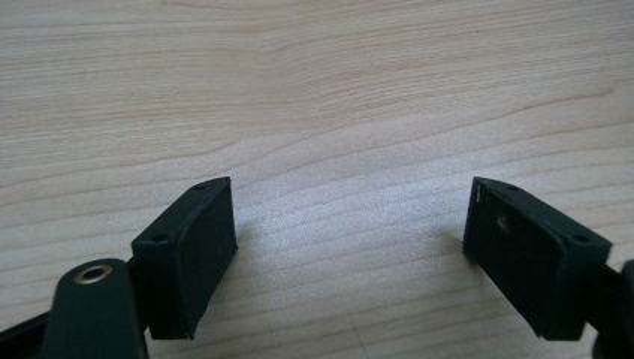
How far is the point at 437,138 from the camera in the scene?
0.124m

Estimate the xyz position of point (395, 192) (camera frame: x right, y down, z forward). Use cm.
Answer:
(2.7, 0.4, 11.3)

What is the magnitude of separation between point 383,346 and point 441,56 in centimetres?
12.3

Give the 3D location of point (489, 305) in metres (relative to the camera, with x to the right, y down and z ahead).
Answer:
(0.051, 0.037, 0.095)

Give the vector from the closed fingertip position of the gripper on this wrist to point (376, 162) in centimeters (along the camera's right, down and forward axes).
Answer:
(1.2, -1.4, 0.6)

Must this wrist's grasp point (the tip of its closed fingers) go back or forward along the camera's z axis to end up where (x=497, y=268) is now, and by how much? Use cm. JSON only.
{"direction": "back", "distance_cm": 3.5}

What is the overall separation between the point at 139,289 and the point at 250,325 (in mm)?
39

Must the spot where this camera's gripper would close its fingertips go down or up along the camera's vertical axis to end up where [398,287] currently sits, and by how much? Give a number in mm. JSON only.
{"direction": "down", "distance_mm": 25}

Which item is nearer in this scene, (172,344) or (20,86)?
(172,344)

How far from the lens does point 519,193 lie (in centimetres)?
7.9

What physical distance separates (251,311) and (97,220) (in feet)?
0.203

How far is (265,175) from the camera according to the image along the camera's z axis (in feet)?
0.383

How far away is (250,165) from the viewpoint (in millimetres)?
119

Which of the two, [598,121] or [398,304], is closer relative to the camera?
[398,304]

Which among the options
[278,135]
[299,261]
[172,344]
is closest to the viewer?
[172,344]

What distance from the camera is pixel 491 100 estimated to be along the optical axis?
133 mm

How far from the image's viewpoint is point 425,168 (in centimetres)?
11.8

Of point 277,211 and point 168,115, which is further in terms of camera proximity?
point 168,115

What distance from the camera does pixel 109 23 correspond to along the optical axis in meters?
0.159

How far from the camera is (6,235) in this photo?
10.6cm

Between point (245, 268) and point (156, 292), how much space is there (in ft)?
0.125

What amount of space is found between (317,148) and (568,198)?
0.089 meters

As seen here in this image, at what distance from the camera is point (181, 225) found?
66 mm

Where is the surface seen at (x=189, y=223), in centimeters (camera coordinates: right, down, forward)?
(-2.7, 0.9, 6.7)

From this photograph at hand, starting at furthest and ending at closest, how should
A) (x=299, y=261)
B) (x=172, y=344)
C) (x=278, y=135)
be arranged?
(x=278, y=135) → (x=299, y=261) → (x=172, y=344)

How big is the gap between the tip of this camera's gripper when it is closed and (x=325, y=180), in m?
0.010
